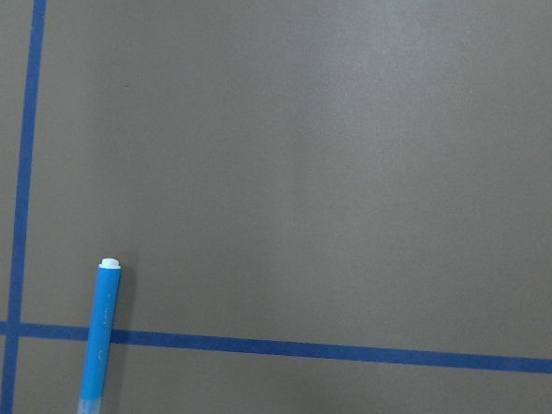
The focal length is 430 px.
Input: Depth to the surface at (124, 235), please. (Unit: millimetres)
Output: roughly 319mm
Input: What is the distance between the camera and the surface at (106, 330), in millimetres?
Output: roughly 306mm
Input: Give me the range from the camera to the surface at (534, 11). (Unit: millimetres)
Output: roughly 318mm
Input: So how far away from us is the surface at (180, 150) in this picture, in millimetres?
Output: roughly 322mm
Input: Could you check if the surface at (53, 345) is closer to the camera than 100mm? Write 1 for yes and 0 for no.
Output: 0
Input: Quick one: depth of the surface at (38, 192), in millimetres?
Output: roughly 324mm
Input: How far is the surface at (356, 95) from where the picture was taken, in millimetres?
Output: roughly 320mm
